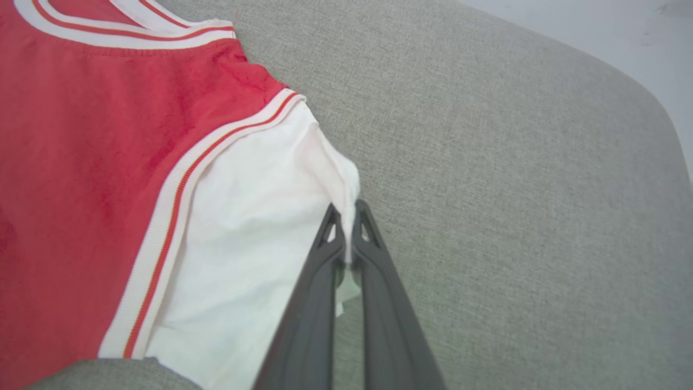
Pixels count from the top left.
- In this photo, does pixel (70, 169) lie less than 5.2 centimetres from the point the shot was taken from? True or false?
- false
- What is the Euclidean distance between pixel (70, 169) and pixel (111, 222), in cm?
- about 3.3 centimetres
- For this image, determine the depth of pixel (266, 81). In cm, please.
- about 16.9 centimetres
